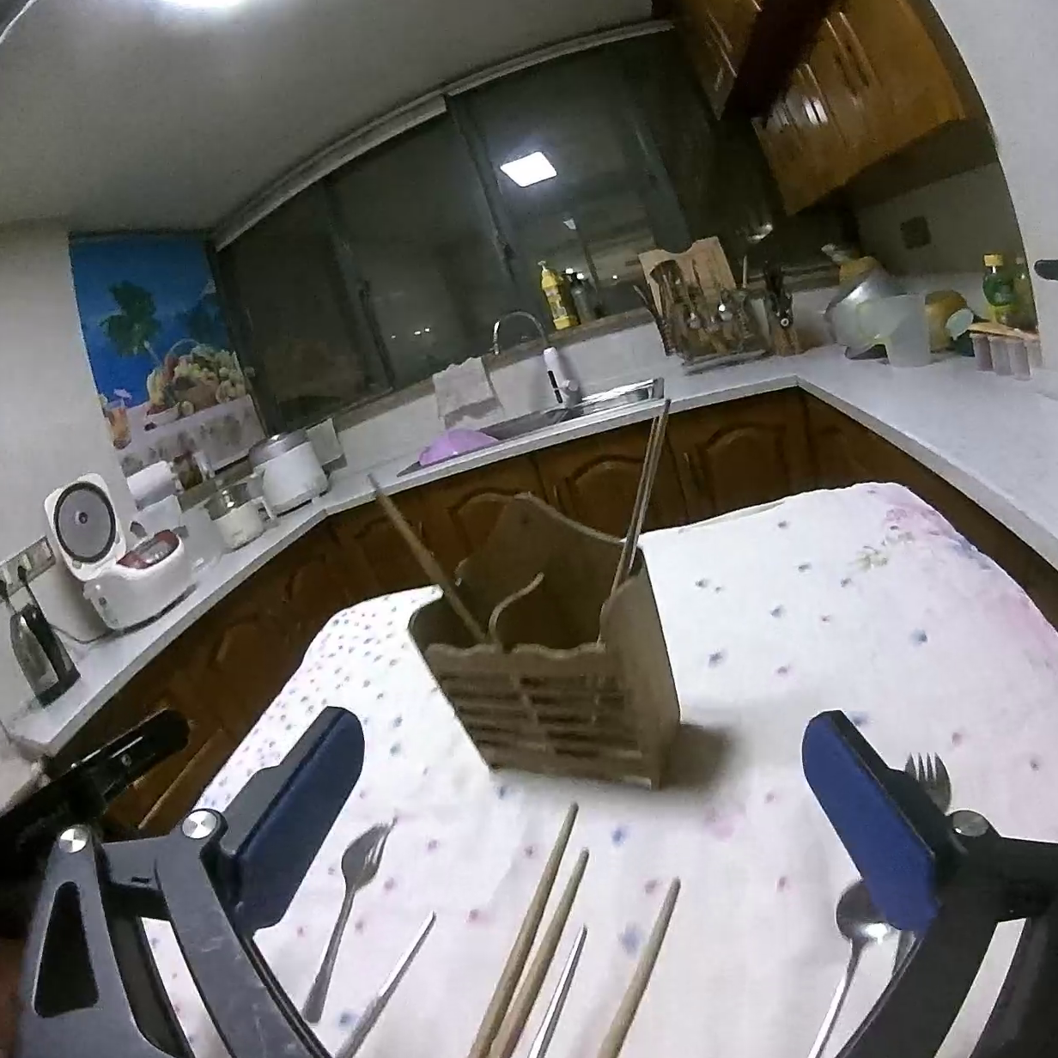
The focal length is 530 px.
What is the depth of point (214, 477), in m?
1.68
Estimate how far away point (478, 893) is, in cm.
27.6
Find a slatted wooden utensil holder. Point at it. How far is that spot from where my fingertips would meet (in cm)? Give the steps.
Where the fingertips would meet: at (582, 705), depth ≈ 12.9 cm
Slatted wooden utensil holder: at (566, 688), depth ≈ 30.6 cm
Ahead = object depth − fingertip depth = 30.6 − 12.9 = 17.7 cm
Right of the fingertips ≈ -0.8 cm
Down from the fingertips ≈ 3.9 cm
Straight-line distance = √(ahead² + right² + down²) = √(17.7² + (-0.8)² + 3.9²) = 18.1 cm
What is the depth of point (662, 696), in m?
0.33
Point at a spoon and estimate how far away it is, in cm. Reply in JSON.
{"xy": [861, 924], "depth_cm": 18.1}
